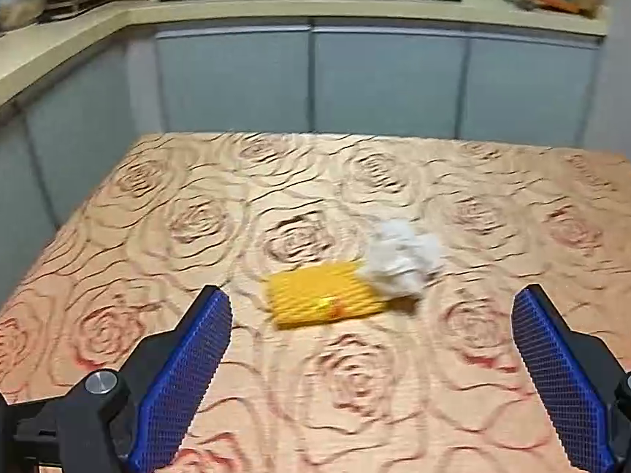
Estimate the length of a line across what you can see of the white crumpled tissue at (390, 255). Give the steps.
Actual span ~ 5.2 cm
Edge pixels: (367, 242), (431, 278)
Apparent span = sqrt((431 - 367)**2 + (278 - 242)**2) = 73 px
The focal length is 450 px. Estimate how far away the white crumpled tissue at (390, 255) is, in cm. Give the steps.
Distance = focal length * actual span / apparent span = 450 * 5.2 / 73 = 32.1 cm
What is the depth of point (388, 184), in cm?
46.4
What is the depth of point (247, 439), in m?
0.215
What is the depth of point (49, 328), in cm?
25.8
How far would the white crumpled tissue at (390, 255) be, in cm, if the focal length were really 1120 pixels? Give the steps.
Distance = focal length * actual span / apparent span = 1120 * 5.2 / 73 = 79.8 cm
